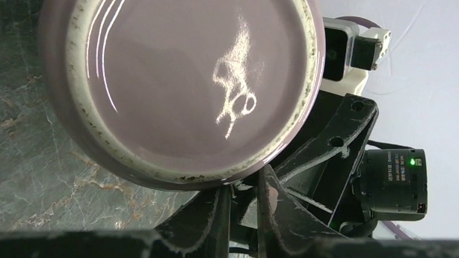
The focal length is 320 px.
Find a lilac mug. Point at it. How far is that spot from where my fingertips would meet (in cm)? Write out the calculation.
Where the fingertips would meet: at (243, 172), depth ≈ 14.9 cm
Lilac mug: at (183, 48), depth ≈ 9.3 cm
Forward = object depth - fingertip depth = 9.3 - 14.9 = -5.6 cm
Right of the fingertips ≈ -1.6 cm
Down from the fingertips ≈ -4.3 cm
Straight-line distance = √(forward² + right² + down²) = √((-5.6)² + (-1.6)² + (-4.3)²) = 7.2 cm
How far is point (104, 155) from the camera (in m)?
0.095
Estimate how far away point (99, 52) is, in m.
0.087
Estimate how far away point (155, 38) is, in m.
0.090
